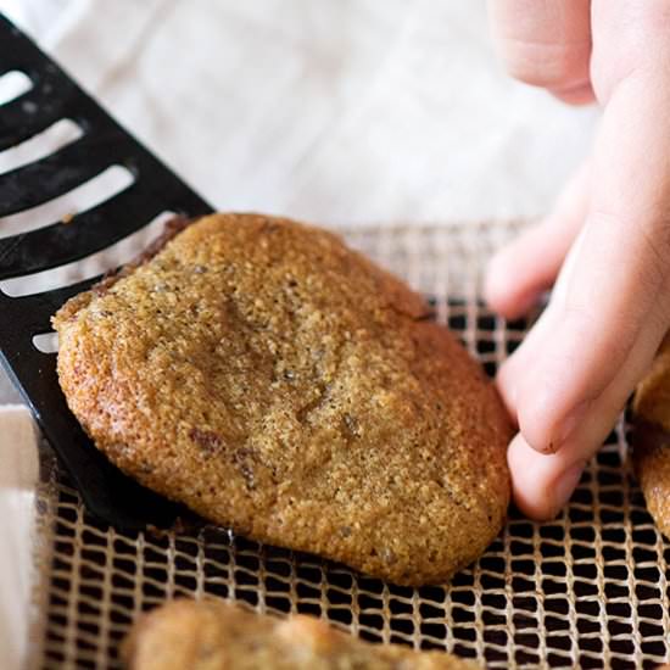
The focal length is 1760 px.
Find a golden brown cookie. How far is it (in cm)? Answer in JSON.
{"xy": [291, 397], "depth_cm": 31.4}
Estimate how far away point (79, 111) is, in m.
0.36
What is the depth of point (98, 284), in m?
0.33
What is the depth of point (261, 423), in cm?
30.8
